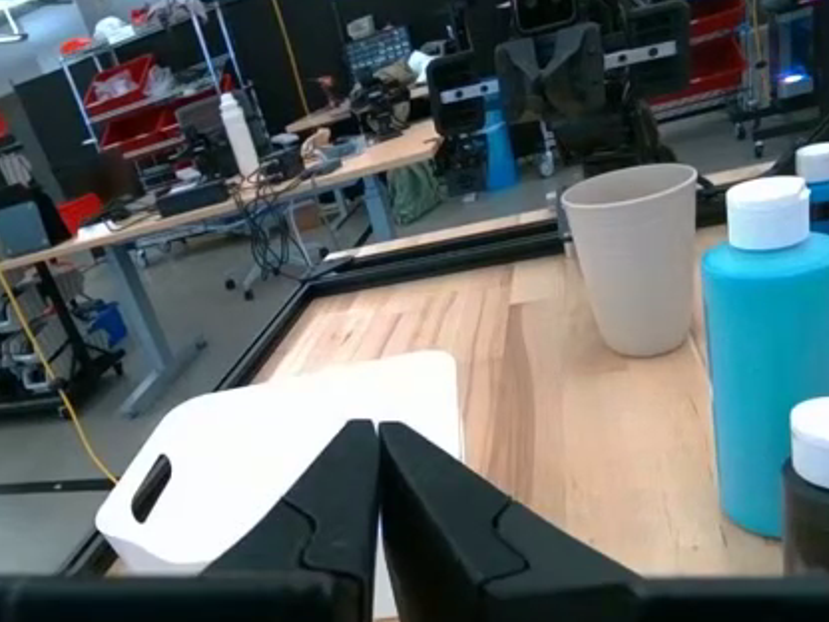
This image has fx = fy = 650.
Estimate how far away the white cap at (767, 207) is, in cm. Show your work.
Actual span ≈ 2.8 cm
Endpoints: (767, 178), (767, 248)
Span in pixels = 248 - 178 = 70 px
Depth = focal length · actual span / span in pixels = 650 · 2.8 / 70 = 26.0 cm
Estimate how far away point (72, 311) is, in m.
3.12
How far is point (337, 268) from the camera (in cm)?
84.3
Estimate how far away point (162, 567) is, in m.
0.33
